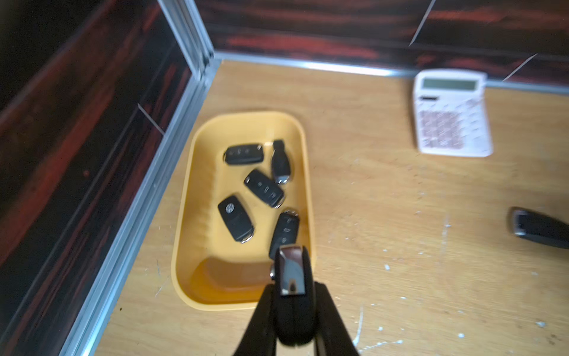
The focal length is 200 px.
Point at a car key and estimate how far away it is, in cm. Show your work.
Position in the image: (232, 210)
Edges: (225, 199), (247, 240)
Size in the image = sqrt((247 - 225)^2 + (240 - 199)^2) = 47 px
Real size ≈ 6.7 cm
Distance = focal length * real size / size in the image = 200 * 6.7 / 47 = 28.5 cm
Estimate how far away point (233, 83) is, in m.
0.427
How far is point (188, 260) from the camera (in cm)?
25.2
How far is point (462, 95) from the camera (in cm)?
36.1
